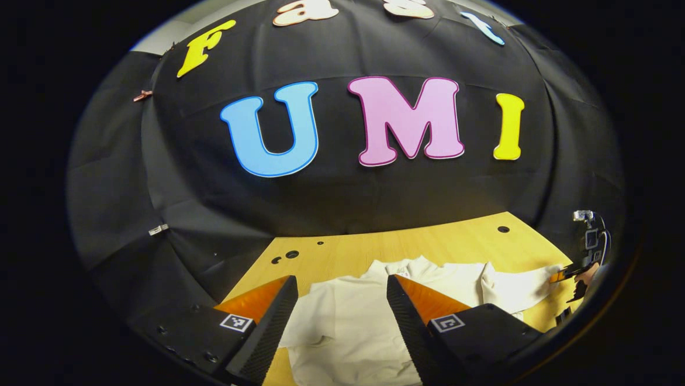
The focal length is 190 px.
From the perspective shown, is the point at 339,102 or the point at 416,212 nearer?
the point at 339,102

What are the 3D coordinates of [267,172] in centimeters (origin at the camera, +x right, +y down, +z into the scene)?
(-24.9, -7.9, 59.0)

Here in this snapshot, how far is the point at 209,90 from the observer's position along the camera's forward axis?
1.474 feet

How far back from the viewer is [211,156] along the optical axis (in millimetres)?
567

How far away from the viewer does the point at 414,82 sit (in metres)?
0.445

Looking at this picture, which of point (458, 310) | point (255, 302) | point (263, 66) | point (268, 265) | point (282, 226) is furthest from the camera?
point (282, 226)

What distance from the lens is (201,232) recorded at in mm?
642

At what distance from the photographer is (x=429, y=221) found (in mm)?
666

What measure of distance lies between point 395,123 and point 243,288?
751 millimetres

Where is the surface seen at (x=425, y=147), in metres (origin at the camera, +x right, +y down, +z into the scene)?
(0.260, -0.164, 0.531)

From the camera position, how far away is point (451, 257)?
1.595ft

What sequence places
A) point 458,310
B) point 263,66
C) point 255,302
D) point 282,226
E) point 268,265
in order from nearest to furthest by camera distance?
1. point 458,310
2. point 255,302
3. point 263,66
4. point 268,265
5. point 282,226

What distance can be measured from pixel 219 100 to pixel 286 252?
2.290 ft

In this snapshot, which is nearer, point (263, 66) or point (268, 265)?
point (263, 66)

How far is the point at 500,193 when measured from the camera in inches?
22.95

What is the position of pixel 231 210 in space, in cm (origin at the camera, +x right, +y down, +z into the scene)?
(-46.1, 7.9, 67.6)

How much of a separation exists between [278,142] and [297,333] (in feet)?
1.971

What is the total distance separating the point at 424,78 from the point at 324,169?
0.469 m

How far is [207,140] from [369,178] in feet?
2.016

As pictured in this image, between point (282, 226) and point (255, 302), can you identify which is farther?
point (282, 226)

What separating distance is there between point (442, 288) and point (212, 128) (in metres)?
0.902

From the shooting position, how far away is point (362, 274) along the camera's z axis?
492mm

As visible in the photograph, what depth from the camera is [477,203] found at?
0.616 m
